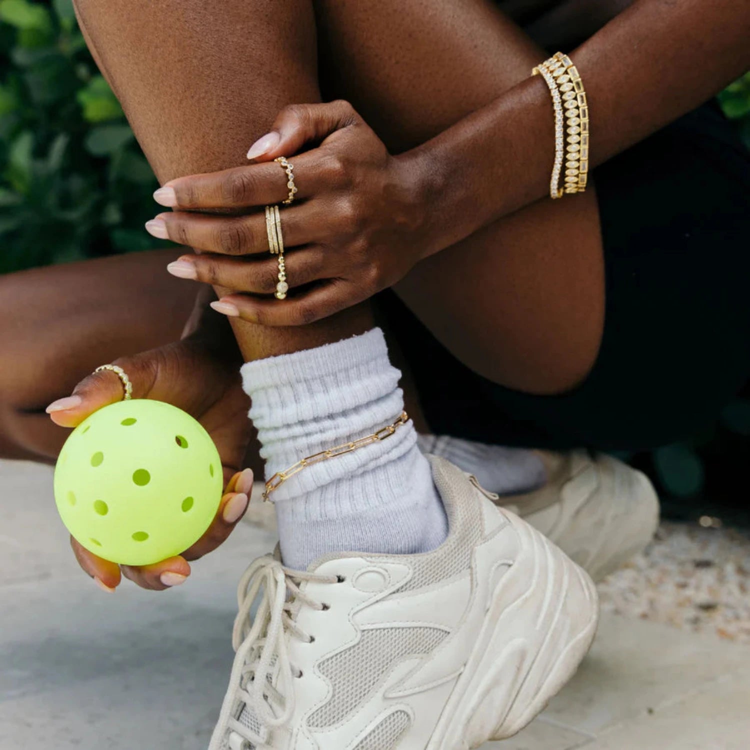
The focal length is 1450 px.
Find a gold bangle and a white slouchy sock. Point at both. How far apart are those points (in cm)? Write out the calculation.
Gold bangle: pixel (573, 124), depth: about 66.4 cm
White slouchy sock: pixel (350, 479), depth: about 64.5 cm
Gap across the image: about 19.1 cm
Depth gap = 66.4 - 64.5 = 1.9 cm
Total distance = sqrt(gap across the image^2 + depth gap^2) = sqrt(19.1^2 + 1.9^2) = 19.2 cm
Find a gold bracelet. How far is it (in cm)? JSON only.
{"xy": [334, 454], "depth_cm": 63.5}
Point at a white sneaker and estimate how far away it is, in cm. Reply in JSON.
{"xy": [591, 509], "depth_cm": 81.5}
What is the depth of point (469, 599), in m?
0.65
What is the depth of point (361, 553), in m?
0.63
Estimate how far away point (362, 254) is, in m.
0.61
